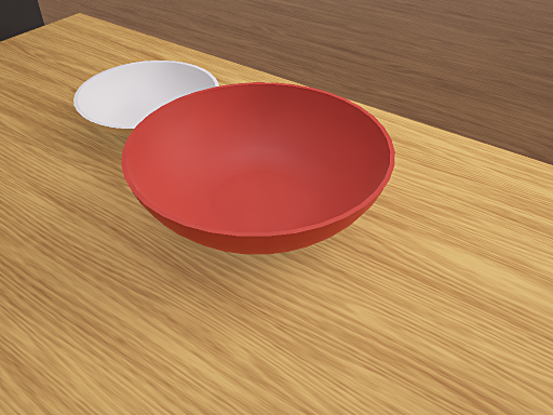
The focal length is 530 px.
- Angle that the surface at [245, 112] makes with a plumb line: 32°
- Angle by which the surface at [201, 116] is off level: 61°
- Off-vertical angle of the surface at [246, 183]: 90°
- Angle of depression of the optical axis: 40°
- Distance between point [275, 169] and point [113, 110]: 16.5 centimeters
